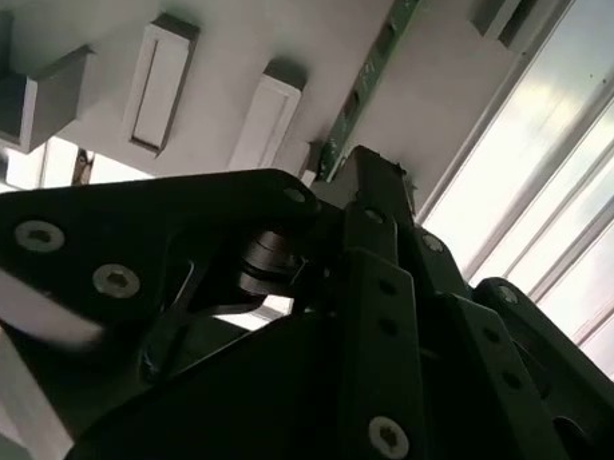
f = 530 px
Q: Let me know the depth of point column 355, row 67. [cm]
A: Roughly 21.5 cm.
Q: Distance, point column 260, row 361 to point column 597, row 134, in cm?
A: Just about 20.7 cm.
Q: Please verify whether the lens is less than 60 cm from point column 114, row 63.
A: yes
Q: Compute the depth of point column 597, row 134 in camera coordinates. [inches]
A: 8.8 in, roughly.
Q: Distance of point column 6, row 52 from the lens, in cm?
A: Maybe 22.7 cm.
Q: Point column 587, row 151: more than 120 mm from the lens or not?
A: yes
